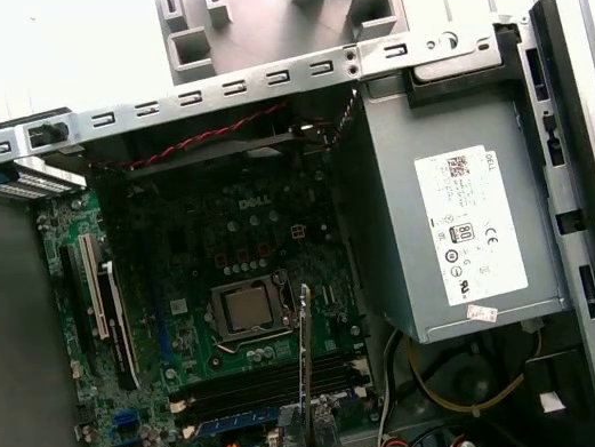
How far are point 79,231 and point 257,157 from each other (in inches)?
7.13

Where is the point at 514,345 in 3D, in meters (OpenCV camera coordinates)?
(0.164, 0.092, 0.342)

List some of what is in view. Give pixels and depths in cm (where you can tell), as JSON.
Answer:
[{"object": "grey power supply", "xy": [461, 232], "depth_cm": 23.8}, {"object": "ram", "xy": [304, 348]}]

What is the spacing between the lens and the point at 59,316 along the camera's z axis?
36.4cm

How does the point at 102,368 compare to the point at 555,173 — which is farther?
the point at 102,368

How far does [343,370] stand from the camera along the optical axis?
14.29 inches

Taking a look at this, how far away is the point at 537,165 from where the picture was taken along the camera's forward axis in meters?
0.24

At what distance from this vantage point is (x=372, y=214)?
11.01 inches

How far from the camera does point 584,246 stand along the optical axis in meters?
0.23

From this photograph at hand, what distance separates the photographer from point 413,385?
0.38m

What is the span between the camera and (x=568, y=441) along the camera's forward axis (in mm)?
273

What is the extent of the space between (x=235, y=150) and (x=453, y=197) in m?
0.12

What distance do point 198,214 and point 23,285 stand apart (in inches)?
5.67

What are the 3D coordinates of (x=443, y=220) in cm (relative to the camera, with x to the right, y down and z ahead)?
(7.5, -0.2, 23.8)

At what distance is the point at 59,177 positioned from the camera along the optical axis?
1.055 ft

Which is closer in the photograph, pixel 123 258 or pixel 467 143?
pixel 467 143

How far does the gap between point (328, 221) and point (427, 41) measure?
0.18 meters

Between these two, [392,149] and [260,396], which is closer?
[392,149]
